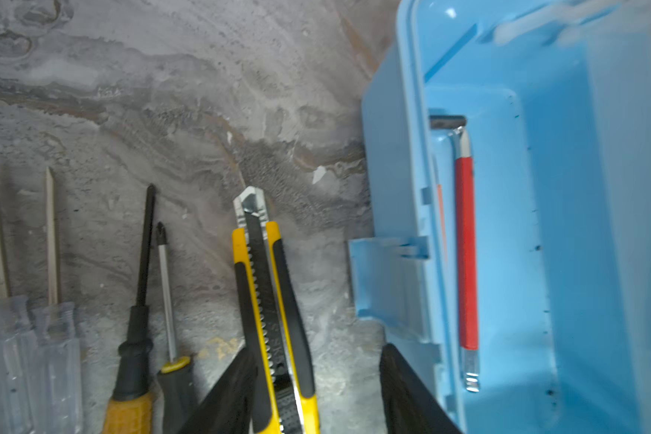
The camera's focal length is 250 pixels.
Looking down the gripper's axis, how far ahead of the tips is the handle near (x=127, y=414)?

~1.2 cm.

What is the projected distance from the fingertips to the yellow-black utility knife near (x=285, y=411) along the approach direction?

~2.1 cm.

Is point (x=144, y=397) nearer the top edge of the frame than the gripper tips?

No.

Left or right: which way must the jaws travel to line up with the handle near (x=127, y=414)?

Left.

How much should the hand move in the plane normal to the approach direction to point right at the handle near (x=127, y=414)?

9.6 cm to the left, 5.3 cm down.

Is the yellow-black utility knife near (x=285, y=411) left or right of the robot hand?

Left.

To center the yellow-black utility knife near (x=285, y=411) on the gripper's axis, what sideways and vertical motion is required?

1.7 cm to the left, 7.0 cm down.

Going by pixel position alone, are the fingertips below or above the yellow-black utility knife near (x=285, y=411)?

Above.

